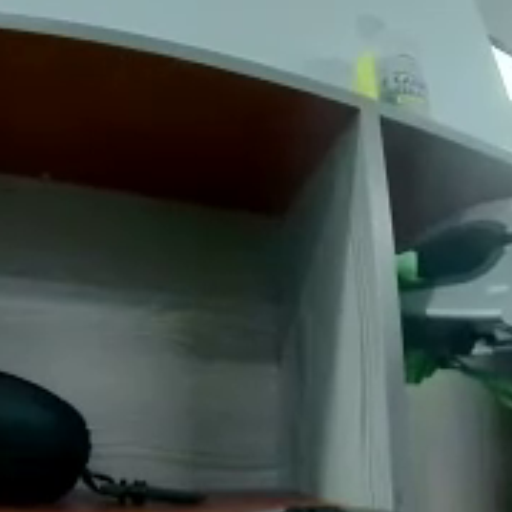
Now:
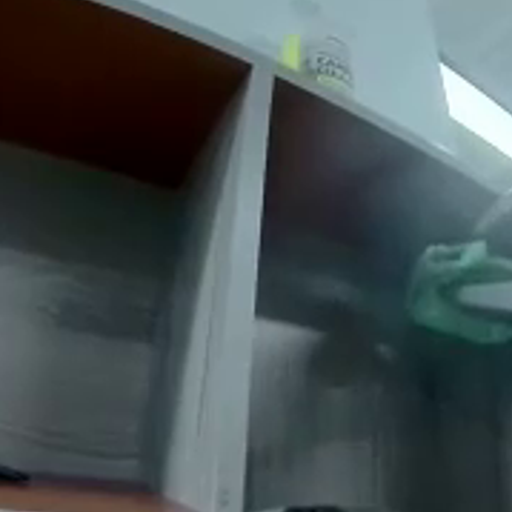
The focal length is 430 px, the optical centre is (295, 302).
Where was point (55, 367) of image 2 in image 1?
[197, 394]
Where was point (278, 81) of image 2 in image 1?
[382, 117]
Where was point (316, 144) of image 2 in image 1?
[414, 167]
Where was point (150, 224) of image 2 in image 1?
[262, 253]
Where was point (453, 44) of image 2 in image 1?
[497, 22]
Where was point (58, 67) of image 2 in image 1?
[174, 122]
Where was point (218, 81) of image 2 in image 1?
[327, 122]
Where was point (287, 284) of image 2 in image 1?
hidden
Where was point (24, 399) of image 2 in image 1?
[172, 426]
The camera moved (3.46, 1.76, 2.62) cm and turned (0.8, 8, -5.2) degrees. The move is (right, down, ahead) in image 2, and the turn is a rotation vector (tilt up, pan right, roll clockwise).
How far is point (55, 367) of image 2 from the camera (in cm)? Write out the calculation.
Same point in image 1: (197, 394)
Lens distortion: too large to triangulate
Estimated depth: about 23.2 cm
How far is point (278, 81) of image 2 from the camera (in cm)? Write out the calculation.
Same point in image 1: (382, 117)
Lens distortion: too large to triangulate
Estimated depth: about 21.2 cm
